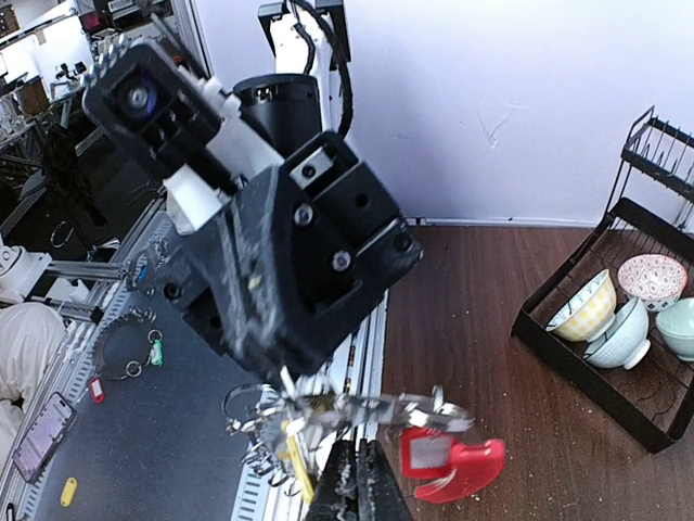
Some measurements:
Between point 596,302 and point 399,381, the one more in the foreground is point 596,302.
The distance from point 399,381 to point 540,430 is 199 mm.
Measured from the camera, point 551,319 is 491 mm away.
